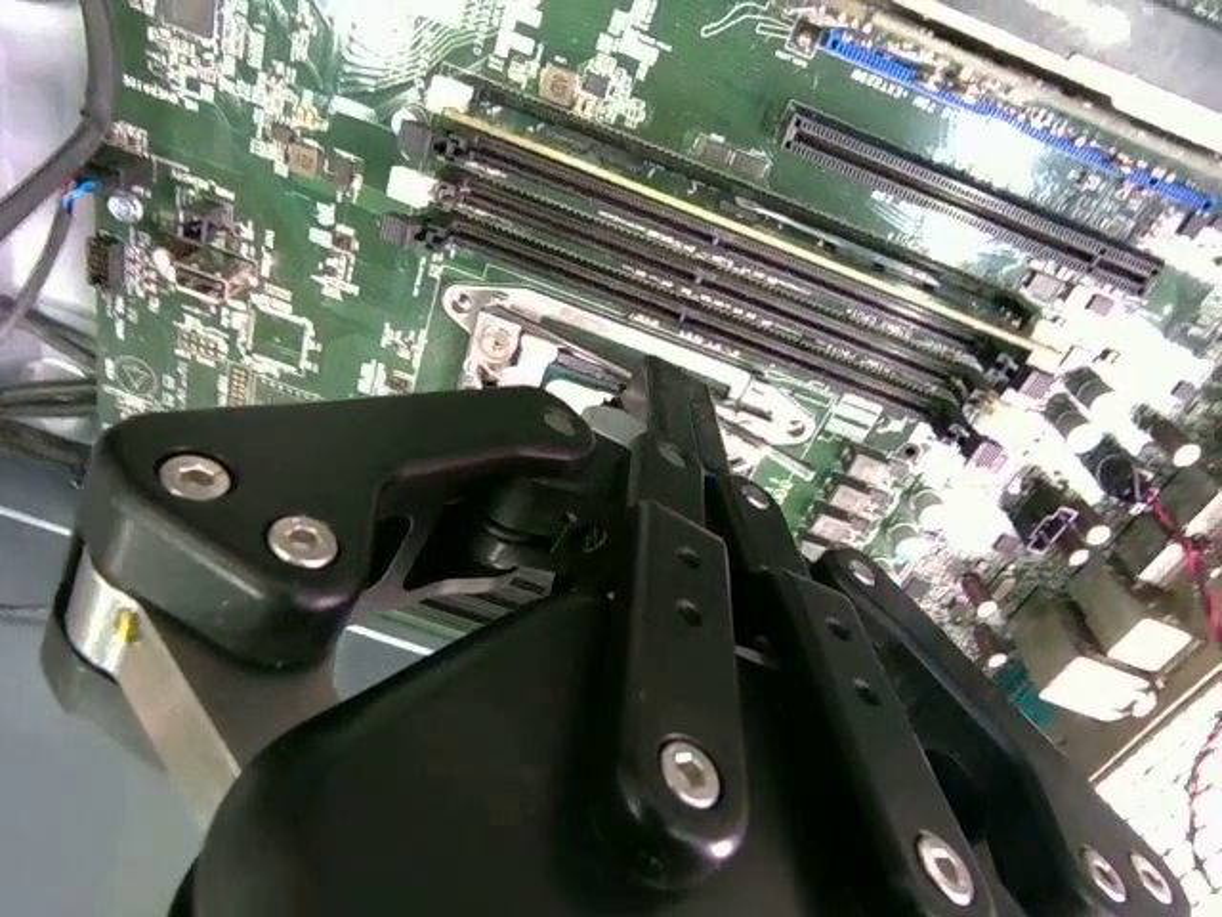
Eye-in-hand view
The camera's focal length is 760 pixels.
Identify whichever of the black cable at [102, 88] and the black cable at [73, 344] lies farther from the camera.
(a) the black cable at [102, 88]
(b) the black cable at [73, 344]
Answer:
(b) the black cable at [73, 344]
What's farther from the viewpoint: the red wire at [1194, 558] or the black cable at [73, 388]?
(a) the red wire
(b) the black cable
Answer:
(b) the black cable
